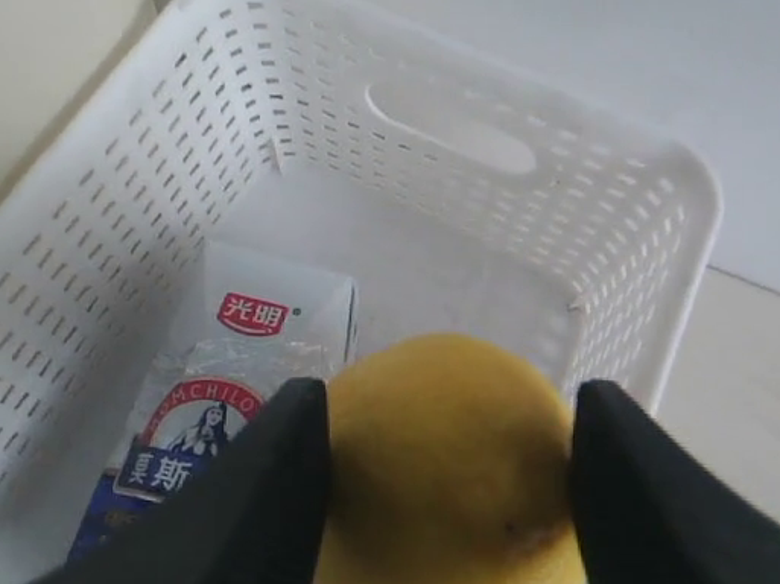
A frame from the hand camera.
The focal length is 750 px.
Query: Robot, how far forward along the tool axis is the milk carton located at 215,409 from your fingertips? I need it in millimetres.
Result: 57
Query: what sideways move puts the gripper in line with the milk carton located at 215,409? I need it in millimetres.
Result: 58 to the left
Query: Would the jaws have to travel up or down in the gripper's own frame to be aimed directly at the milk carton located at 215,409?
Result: down
